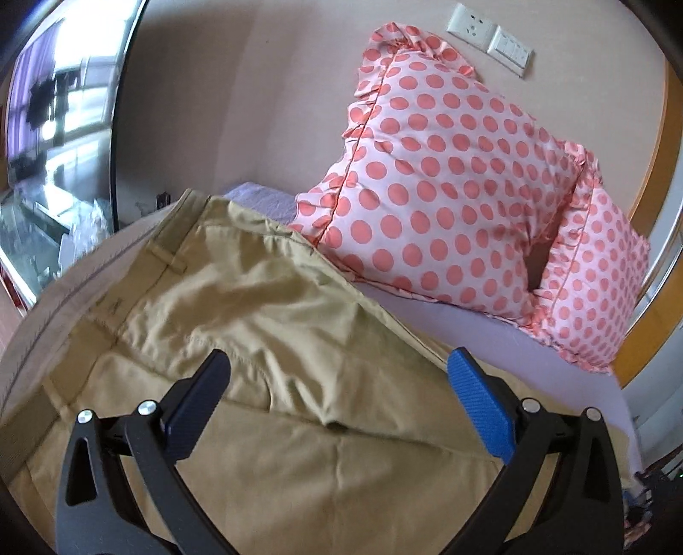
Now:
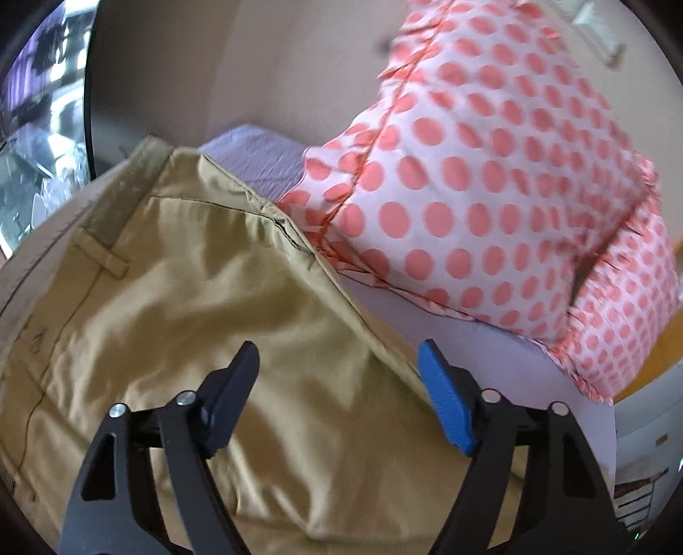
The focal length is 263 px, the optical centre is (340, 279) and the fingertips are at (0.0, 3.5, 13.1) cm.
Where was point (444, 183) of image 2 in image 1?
[391, 202]
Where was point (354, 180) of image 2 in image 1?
[332, 211]
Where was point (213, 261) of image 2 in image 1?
[245, 263]
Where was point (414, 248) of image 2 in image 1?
[377, 248]
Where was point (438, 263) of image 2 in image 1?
[397, 257]
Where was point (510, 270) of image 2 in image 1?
[455, 256]
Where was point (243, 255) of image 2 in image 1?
[264, 261]
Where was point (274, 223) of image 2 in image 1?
[284, 237]
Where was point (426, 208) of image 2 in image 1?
[381, 220]
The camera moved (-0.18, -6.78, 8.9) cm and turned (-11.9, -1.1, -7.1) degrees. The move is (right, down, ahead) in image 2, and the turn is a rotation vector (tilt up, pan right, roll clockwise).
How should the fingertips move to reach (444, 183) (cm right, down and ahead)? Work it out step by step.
Match in image 1: (391, 202)
Lens distortion: too large to triangulate
Depth: about 18.9 cm
Right of the camera: about 8.3 cm
Down from the camera: about -7.7 cm
Offset = (right, down, depth) - fingertips = (8.3, -7.7, 18.9) - (0.0, 3.5, 13.1) = (8.3, -11.2, 5.8) cm
Between the fingers? no
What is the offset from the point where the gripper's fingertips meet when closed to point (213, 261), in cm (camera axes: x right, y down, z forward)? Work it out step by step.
Match in image 1: (245, 263)
Lens distortion: small
Corrected for the turn = (245, 263) rotated by (11.9, 1.1, 7.1) degrees = (253, 195)
Disparity in y = 195 - 261 = -66 px
Pixels from centre = 195 - 279 = -84 px
Depth = (focal length * move down - pixels from centre * move ahead) / disparity = (263 * (-6.78) - (-84) * 8.9) / (-66) = (-1783.14 - (-747.6)) / (-66) = -1035.54 / (-66) = 15.7 cm
Right of the camera: about -8.3 cm
Down from the camera: about -1.2 cm
Offset = (right, down, depth) - fingertips = (-8.3, -1.2, 15.7) - (0.0, 3.5, 13.1) = (-8.3, -4.7, 2.6) cm
Between the fingers? no
